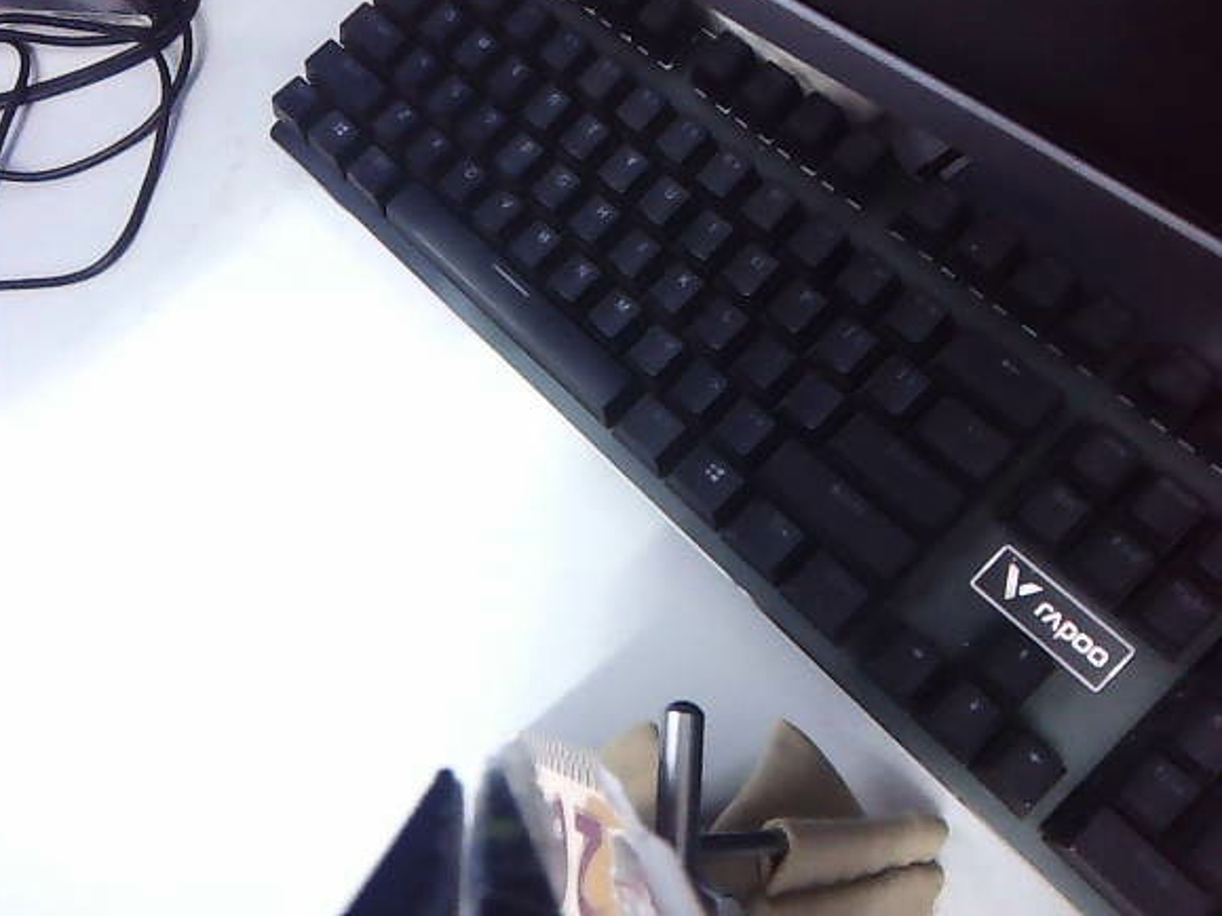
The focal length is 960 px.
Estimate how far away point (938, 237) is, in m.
0.285
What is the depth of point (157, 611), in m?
0.355
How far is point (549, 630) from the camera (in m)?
0.325
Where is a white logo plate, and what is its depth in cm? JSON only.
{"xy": [1054, 617], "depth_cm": 26.1}
